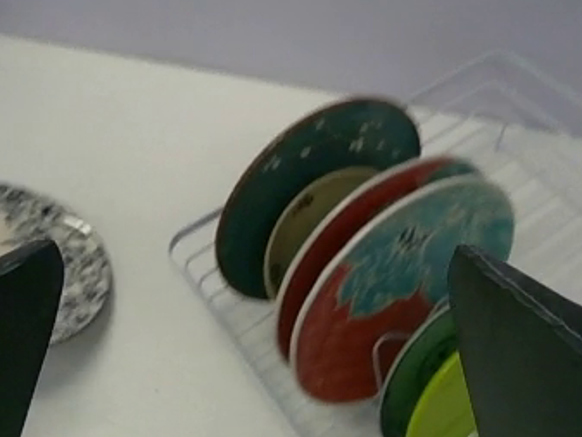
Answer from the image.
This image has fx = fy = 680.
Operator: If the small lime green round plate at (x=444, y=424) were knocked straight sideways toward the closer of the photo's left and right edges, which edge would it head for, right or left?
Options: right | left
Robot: right
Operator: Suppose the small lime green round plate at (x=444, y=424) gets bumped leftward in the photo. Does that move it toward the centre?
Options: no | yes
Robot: yes
